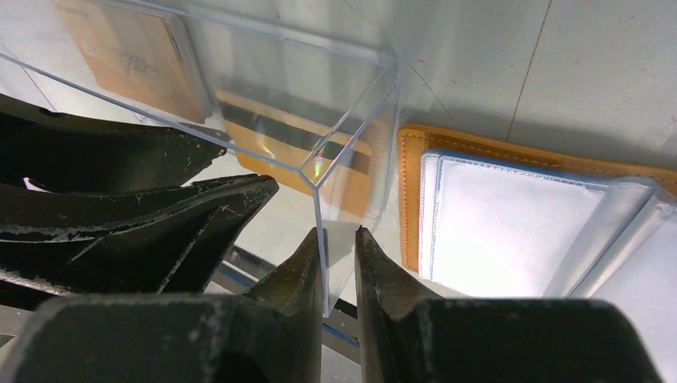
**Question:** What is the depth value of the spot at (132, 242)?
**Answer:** 12.8 cm

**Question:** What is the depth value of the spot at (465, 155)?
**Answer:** 12.6 cm

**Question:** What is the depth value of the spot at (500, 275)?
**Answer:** 16.1 cm

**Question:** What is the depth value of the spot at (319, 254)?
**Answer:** 10.9 cm

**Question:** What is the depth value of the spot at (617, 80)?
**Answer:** 9.3 cm

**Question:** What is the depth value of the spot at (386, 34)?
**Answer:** 11.7 cm

